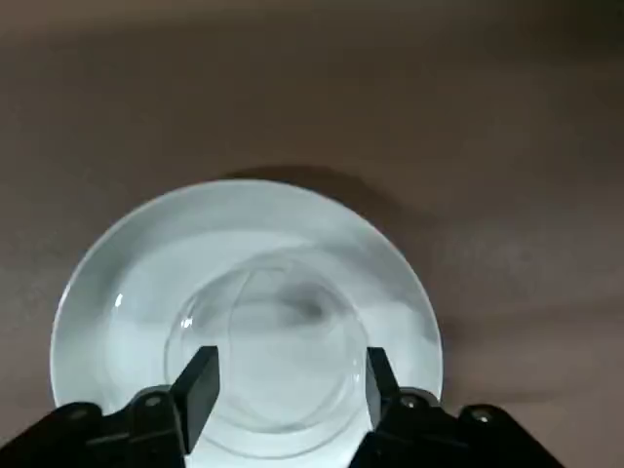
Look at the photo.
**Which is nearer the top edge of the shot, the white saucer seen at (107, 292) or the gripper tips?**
The white saucer seen at (107, 292).

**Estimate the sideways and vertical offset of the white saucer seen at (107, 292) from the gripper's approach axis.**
Left by 3.7 inches, up by 0.8 inches.

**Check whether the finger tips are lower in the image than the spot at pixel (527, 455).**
No.

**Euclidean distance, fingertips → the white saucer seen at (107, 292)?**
About 3.9 inches.

